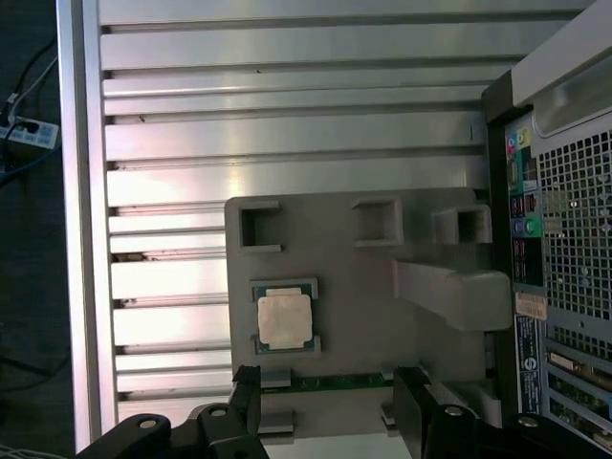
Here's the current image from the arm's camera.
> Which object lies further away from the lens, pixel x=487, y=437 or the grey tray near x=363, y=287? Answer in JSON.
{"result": "grey tray near x=363, y=287"}
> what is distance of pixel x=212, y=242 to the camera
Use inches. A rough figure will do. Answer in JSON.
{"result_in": 13}
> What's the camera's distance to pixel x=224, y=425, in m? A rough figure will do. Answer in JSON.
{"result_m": 0.10}
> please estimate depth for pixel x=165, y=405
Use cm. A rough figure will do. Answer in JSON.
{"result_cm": 32}
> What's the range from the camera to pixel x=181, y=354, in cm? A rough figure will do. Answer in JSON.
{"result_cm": 32}
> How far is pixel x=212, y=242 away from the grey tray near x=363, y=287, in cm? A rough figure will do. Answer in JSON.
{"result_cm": 13}
